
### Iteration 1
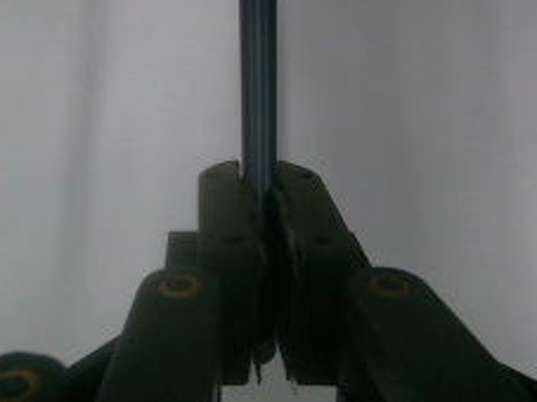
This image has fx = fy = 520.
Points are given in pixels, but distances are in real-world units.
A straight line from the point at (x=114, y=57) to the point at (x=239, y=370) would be 12.4cm long.
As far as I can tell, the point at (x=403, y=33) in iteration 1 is 19.2cm from the camera.
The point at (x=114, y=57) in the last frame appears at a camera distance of 16.6cm.

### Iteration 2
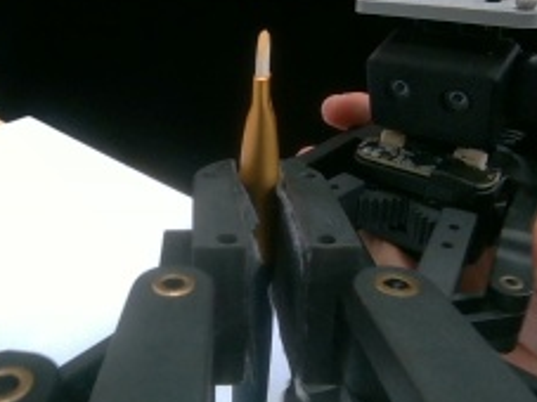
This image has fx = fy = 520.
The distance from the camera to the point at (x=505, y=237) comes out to 15.6cm.
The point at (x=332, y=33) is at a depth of 108.5cm.

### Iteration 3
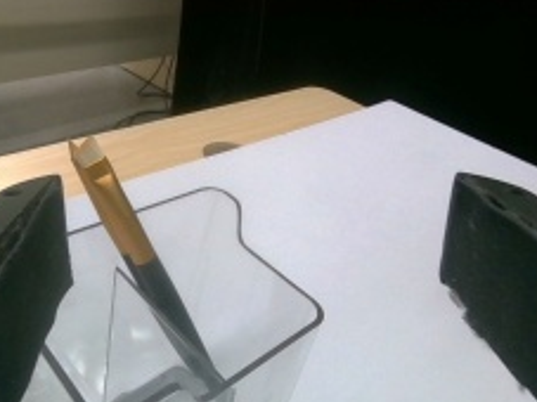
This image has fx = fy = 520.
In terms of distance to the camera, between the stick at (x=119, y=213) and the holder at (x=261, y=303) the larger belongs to the holder.
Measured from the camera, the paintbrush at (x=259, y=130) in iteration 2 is 9.6cm away.
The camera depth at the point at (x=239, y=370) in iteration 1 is 7.8cm.
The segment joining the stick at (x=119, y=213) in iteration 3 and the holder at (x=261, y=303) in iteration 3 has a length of 6.7cm.
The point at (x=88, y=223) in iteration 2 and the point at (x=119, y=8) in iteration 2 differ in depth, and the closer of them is the point at (x=88, y=223) in iteration 2.
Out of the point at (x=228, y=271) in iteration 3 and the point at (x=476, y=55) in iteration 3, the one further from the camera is the point at (x=476, y=55) in iteration 3.
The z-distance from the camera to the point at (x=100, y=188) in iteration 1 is 15.4cm.
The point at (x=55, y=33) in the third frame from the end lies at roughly 16.4cm from the camera.
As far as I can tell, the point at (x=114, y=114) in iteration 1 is 16.1cm from the camera.
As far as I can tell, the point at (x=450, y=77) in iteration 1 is 19.0cm from the camera.
